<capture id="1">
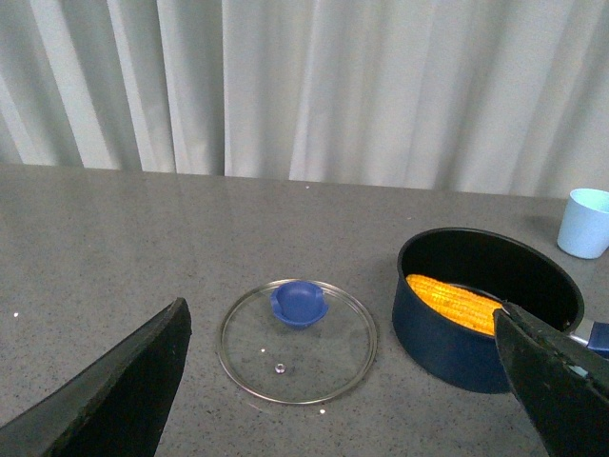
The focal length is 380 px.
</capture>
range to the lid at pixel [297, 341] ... 40.4 cm
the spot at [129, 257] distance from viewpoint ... 53.0 cm
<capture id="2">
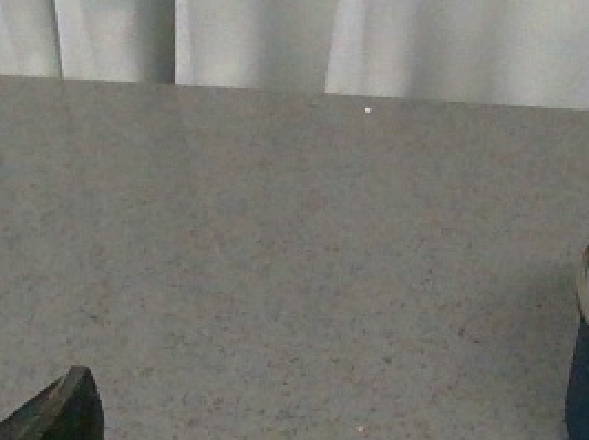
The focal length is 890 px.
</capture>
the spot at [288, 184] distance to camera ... 62.5 cm
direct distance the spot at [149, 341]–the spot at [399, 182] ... 22.7 cm
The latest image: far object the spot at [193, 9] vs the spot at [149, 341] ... The spot at [193, 9]
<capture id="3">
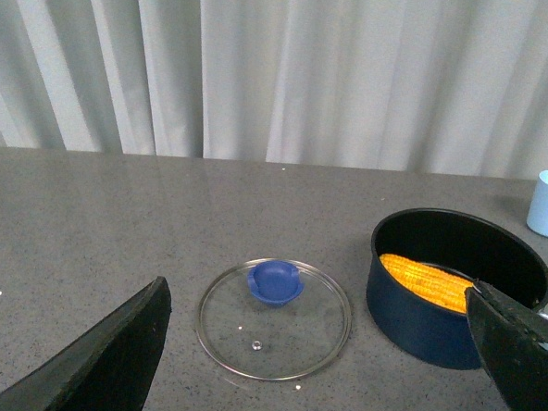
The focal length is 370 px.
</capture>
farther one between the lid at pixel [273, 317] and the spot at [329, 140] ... The spot at [329, 140]
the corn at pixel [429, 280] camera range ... 38.8 cm
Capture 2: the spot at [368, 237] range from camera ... 56.3 cm
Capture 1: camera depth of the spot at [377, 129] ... 68.1 cm
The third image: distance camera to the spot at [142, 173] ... 71.3 cm
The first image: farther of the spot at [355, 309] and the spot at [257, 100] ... The spot at [257, 100]
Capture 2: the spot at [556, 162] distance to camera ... 64.5 cm
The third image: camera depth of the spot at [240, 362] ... 35.4 cm
